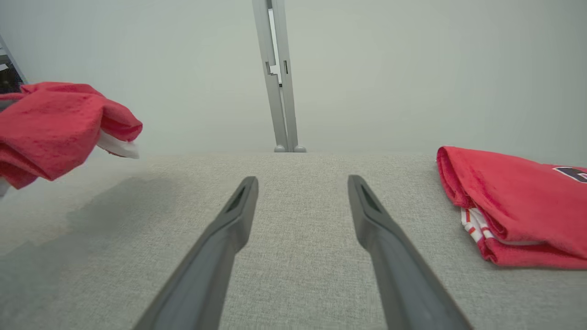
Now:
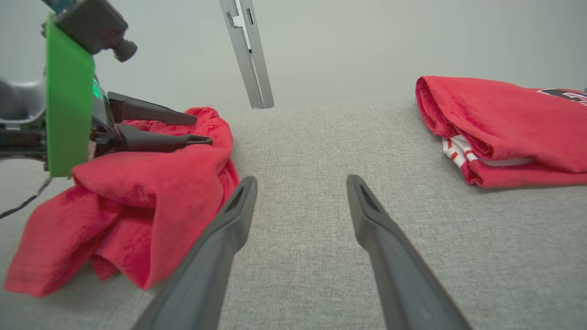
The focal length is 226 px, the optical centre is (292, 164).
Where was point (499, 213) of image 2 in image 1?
[511, 292]
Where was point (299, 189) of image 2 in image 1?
[325, 243]
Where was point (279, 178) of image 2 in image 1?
[307, 231]
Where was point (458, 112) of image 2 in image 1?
[476, 187]
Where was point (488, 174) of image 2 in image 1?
[502, 253]
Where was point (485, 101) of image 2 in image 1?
[503, 178]
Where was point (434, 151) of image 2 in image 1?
[452, 220]
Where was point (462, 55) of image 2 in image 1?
[482, 116]
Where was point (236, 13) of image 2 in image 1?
[274, 63]
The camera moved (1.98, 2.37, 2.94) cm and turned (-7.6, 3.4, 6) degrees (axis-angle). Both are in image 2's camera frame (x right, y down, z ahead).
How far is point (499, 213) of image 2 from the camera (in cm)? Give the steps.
Match in image 1: (511, 292)
Lens distortion: too large to triangulate
Depth by eye ≈ 16.1 cm
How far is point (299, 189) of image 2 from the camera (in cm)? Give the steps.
Match in image 1: (325, 243)
Lens distortion: small
Without the rotation = (325, 243) rotated by (7.6, -3.4, -6) degrees = (317, 207)
Disparity in x = 317 - 299 = 18 px
Pixels from centre = 317 - 292 = 25 px
Depth = (focal length * move right - pixels from centre * move ahead) / disparity = (226 * 1.98 - 25 * 2.94) / 18 = (447.48 - 73.5) / 18 = 373.98 / 18 = 20.8 cm
